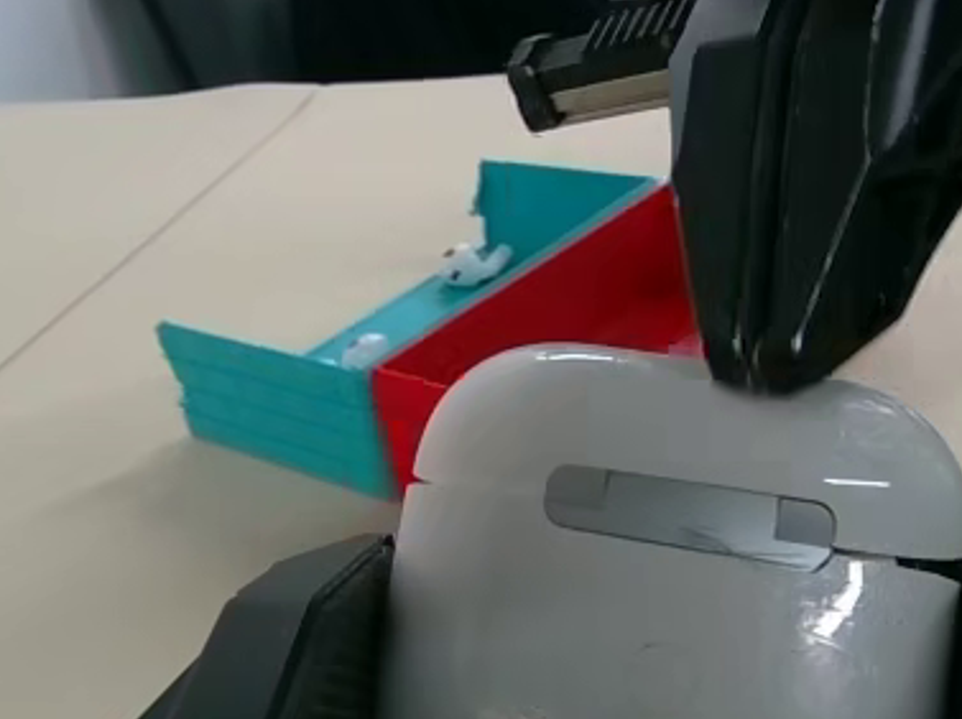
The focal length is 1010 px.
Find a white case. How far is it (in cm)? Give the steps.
Location: (680, 620)
Opposite edges: (393, 571), (944, 661)
Span in pixels = √((944 - 393)² + (661 - 571)²) = 558 px
Real span ≈ 5.0 cm
Distance from the camera = focal length · real span / span in pixels = 1010 · 5.0 / 558 = 9.1 cm
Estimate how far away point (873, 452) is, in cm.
8.6
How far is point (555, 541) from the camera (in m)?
0.09
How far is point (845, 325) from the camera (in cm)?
9.3
